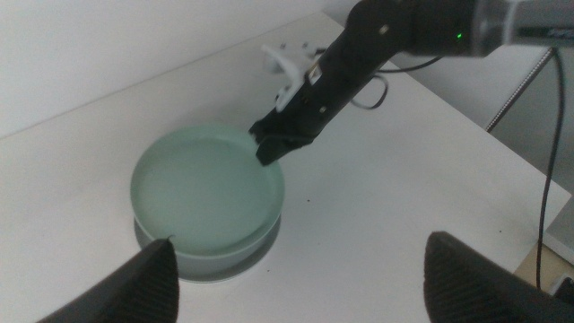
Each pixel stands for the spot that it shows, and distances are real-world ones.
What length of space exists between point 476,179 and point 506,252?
0.127 meters

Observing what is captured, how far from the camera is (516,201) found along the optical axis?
643mm

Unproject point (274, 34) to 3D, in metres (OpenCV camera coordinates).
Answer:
(-0.033, -0.261, 0.823)

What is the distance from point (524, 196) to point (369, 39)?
449mm

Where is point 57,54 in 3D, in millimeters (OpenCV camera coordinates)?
(-319, -149, 556)

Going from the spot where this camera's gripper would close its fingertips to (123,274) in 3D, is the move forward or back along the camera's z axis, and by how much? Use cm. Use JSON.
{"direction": "back", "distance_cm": 2.5}

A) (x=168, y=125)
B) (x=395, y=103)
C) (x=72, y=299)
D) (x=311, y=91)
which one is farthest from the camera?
(x=395, y=103)

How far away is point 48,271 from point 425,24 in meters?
0.486

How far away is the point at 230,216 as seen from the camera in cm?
48.6

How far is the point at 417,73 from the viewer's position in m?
0.950

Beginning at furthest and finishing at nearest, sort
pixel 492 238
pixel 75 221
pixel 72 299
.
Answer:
pixel 492 238 > pixel 75 221 > pixel 72 299

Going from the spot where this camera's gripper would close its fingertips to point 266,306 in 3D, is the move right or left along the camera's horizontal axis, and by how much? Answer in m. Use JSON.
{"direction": "left", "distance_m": 0.033}

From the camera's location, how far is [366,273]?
1.752 feet

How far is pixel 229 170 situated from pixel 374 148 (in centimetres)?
26.5

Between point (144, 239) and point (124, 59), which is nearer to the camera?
point (144, 239)

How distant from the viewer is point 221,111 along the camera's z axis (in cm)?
67.7

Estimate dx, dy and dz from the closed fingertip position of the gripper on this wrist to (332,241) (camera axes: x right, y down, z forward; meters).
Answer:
(0.052, 0.078, 0.436)

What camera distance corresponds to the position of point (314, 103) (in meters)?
0.422

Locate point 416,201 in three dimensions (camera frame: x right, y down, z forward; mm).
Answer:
(189, 57, 615)

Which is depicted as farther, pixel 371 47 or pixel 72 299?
pixel 72 299

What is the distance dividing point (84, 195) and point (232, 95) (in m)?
0.284

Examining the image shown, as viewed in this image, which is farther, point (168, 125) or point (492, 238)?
point (168, 125)

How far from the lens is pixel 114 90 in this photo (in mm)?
665

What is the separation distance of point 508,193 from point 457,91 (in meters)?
0.317

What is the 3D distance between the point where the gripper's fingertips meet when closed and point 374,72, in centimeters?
29.8

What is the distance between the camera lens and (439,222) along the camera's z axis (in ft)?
1.958

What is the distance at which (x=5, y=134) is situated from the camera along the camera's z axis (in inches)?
22.94
